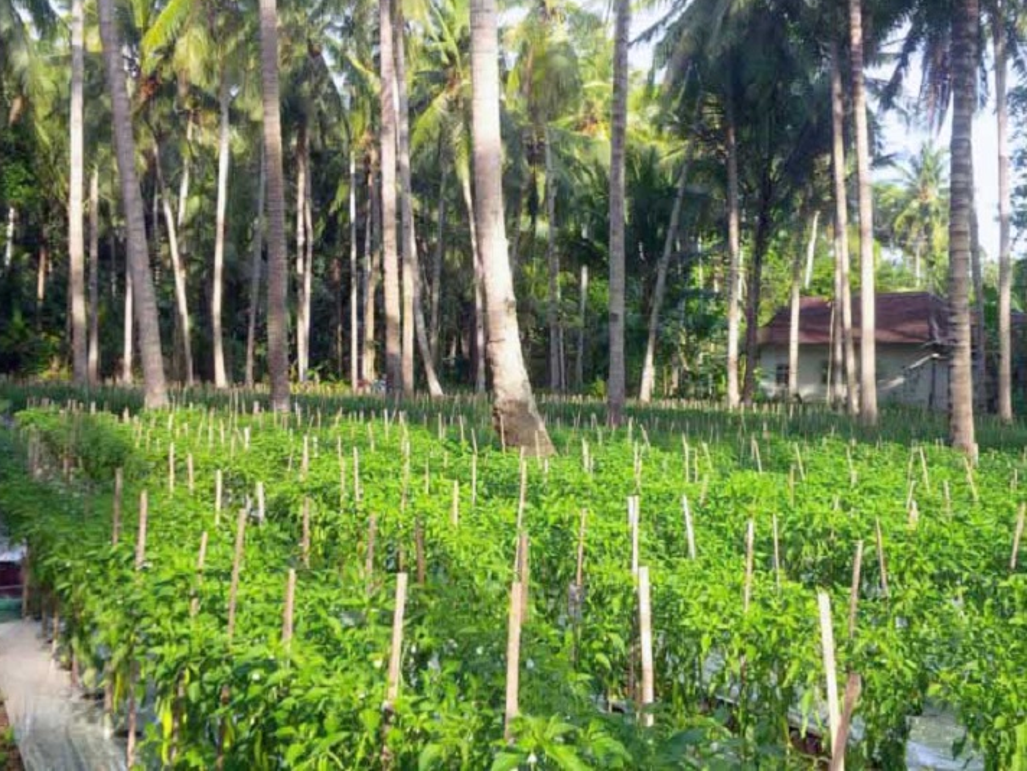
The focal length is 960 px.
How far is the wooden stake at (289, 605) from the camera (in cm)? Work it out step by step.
Endpoints: (291, 567), (286, 644)
Real size ≈ 30.4 cm
Size in pixels = √((291 - 286)² + (644 - 567)²) = 77 px
Depth = focal length × real size / size in pixels = 960 × 30.4 / 77 = 379.0 cm
